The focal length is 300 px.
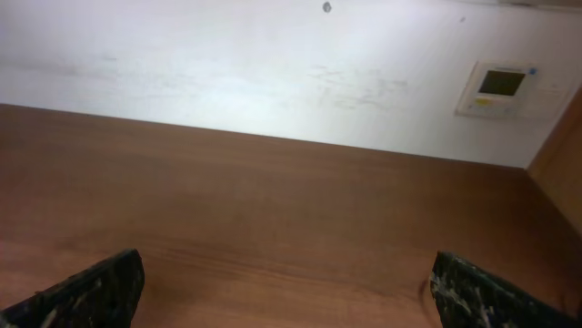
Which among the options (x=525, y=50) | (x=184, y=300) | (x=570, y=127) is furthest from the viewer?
(x=570, y=127)

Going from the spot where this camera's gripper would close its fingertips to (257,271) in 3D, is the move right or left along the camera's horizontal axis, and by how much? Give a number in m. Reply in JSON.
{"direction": "left", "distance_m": 0.050}

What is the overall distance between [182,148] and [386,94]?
1.699 ft

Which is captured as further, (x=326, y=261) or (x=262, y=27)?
(x=262, y=27)

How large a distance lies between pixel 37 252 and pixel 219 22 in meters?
0.56

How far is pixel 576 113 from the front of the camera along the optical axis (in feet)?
2.15

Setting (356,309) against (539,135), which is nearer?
(356,309)

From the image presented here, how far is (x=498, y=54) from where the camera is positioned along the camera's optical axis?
0.62m

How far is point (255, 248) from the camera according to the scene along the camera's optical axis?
20.53 inches

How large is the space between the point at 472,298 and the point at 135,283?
0.317 ft

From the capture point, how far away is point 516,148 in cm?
74.8

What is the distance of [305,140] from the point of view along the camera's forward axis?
809 mm

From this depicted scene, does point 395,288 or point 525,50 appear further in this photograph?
point 525,50

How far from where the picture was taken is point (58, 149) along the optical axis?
705 millimetres

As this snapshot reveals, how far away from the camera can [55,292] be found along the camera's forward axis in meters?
0.07

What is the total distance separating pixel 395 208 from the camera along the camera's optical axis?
62.4cm

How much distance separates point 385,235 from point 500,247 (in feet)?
0.73

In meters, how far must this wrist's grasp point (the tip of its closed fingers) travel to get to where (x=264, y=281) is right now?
0.41

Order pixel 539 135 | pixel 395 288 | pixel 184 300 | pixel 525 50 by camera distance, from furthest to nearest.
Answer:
pixel 539 135 → pixel 525 50 → pixel 395 288 → pixel 184 300

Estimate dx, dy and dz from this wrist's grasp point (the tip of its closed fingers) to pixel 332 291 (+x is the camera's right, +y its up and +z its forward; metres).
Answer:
(0.070, -0.168, 0.372)

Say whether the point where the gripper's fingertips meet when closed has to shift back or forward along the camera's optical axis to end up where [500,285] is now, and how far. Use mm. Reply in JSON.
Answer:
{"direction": "back", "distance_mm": 25}

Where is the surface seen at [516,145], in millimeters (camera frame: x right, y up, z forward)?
(579, 44, 744)

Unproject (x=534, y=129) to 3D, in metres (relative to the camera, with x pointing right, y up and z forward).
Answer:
(0.600, 0.080, 0.713)

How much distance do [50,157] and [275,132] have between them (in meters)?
0.54

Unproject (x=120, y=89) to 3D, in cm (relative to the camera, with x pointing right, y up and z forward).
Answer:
(-44.9, 19.4, 78.3)

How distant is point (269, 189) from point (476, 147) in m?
0.55

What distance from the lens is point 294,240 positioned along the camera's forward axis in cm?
54.0
